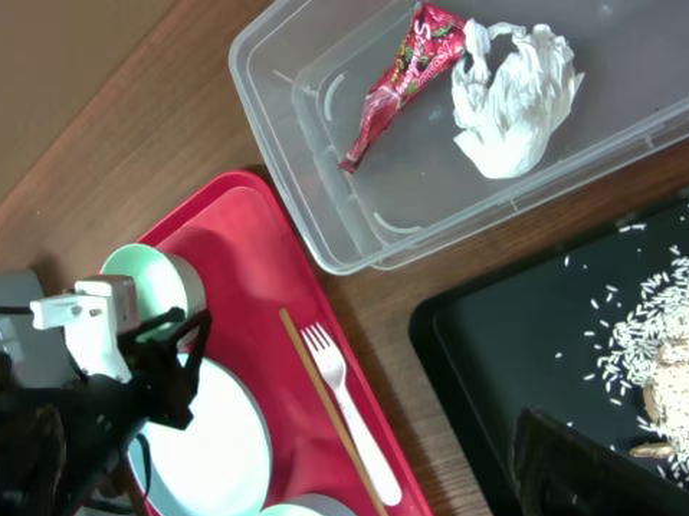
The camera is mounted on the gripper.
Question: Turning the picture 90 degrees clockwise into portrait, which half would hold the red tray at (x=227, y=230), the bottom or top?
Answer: top

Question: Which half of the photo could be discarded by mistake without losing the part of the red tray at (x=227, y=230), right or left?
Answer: right

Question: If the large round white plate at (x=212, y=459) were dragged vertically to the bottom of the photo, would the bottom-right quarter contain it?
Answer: no

